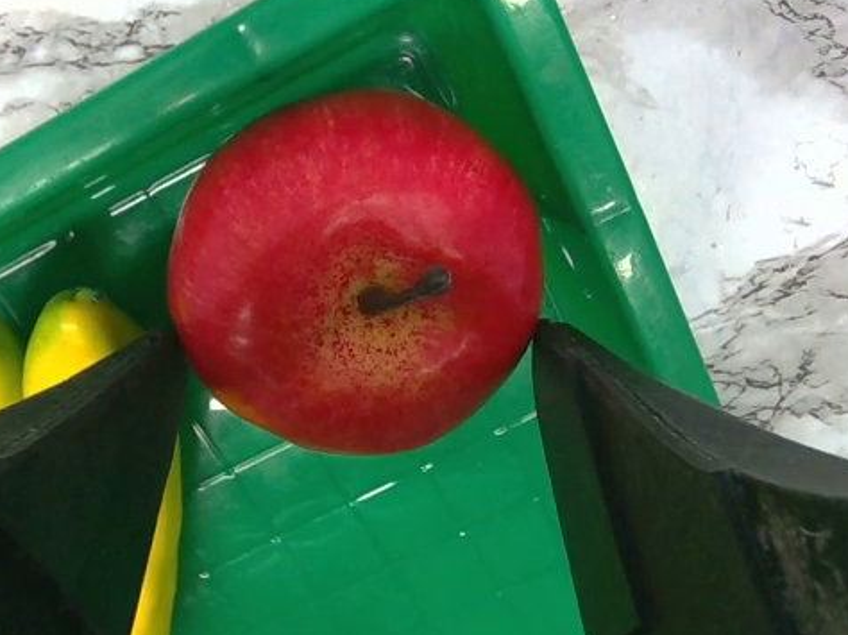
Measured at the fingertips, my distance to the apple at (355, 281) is 2.8 cm.
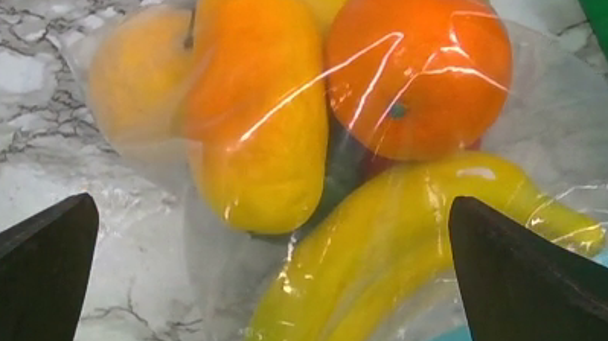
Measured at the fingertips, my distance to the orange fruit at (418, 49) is 9.2 cm.
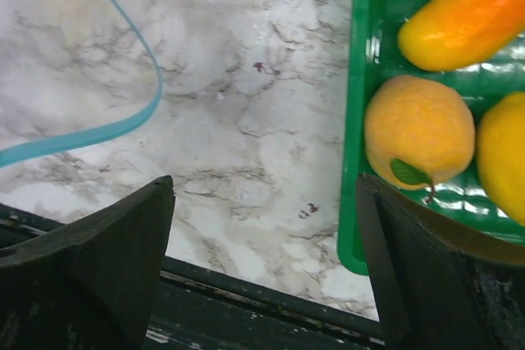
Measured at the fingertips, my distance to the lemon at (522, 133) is 18.3 cm.
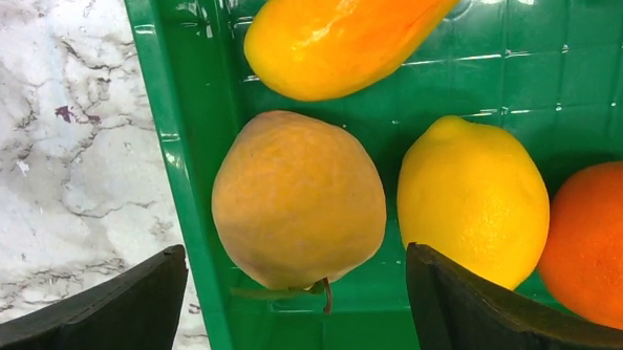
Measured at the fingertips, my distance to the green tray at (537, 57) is 14.7 cm.
